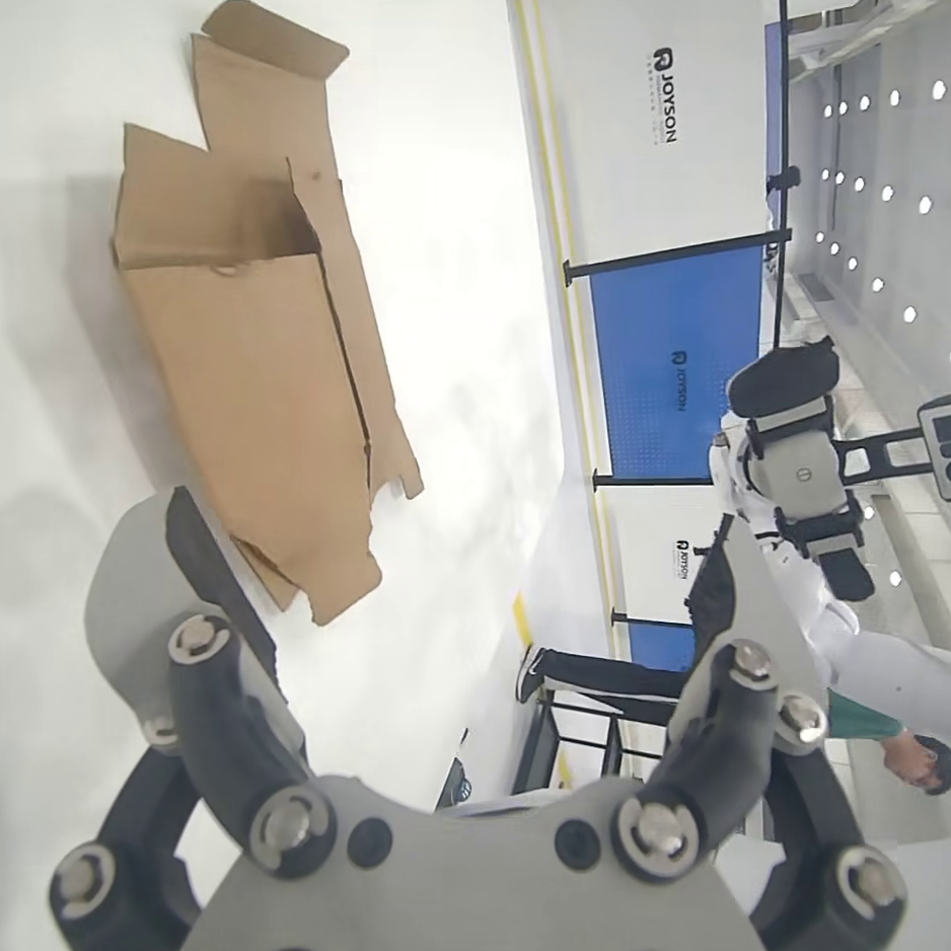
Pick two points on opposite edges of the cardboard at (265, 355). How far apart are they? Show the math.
True size ≈ 21.6 cm
Edges: (208, 19), (307, 595)
Size in the image = √((307 - 208)² + (595 - 19)²) = 584 px
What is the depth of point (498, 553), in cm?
47.3
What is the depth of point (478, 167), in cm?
40.1
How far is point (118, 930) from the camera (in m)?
0.056
